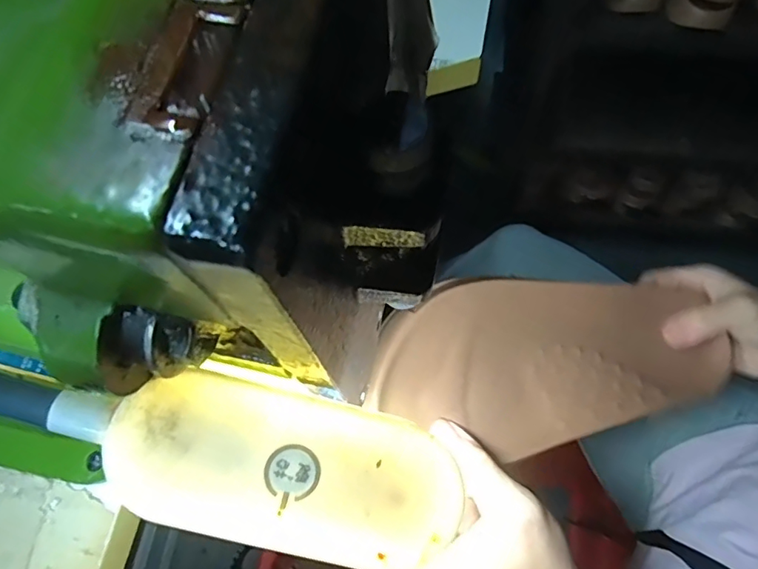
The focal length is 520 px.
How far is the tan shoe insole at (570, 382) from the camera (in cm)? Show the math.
Opposite edges: (373, 371), (731, 371)
Physical size ≈ 21.8 cm
Apparent size = 731 - 373 = 358 px
Depth = focal length × physical size / apparent size = 520 × 21.8 / 358 = 31.7 cm
